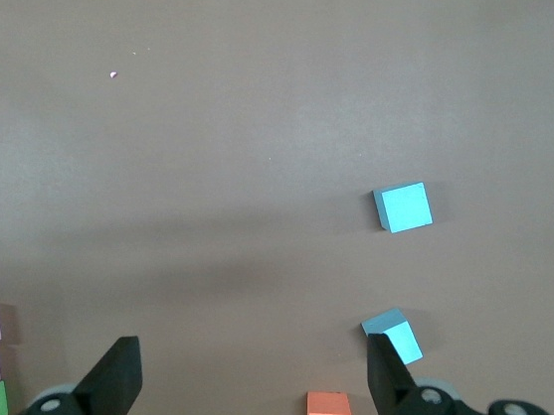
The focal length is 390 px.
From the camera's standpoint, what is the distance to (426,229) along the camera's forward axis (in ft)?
1.93

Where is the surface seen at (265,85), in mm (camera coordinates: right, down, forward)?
(-18, -184, 577)

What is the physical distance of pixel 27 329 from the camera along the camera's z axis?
62.4 cm

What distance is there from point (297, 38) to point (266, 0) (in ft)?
0.24

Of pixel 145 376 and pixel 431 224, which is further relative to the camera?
pixel 145 376

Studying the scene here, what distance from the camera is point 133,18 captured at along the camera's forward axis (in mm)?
575

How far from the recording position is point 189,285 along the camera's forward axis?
608 mm

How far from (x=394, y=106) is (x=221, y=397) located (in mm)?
532

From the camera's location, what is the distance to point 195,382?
62.2 centimetres

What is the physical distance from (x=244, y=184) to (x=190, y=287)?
0.18 meters

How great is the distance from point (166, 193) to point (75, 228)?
0.519 ft

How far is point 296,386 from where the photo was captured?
24.27 inches

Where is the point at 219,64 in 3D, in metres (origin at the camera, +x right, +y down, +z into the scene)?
(-0.087, -0.217, 0.576)

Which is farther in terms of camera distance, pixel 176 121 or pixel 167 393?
pixel 167 393

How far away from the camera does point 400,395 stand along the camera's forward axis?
0.11 metres

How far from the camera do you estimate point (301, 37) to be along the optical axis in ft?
1.86

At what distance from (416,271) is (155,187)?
1.389 ft

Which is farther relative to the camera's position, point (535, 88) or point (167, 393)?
point (167, 393)

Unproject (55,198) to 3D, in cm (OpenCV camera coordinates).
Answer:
(-34.8, -1.5, 60.4)

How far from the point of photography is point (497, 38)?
1.831 ft

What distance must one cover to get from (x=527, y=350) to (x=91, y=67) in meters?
0.81
